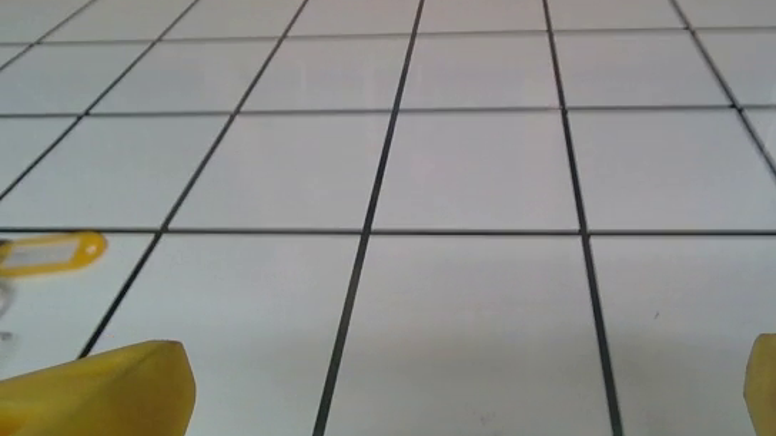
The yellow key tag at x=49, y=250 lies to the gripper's left.
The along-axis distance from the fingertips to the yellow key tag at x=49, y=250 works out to 6 inches.
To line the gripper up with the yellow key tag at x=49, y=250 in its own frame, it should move 8 inches to the left and 3 inches down.
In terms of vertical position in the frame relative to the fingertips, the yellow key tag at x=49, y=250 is further up.
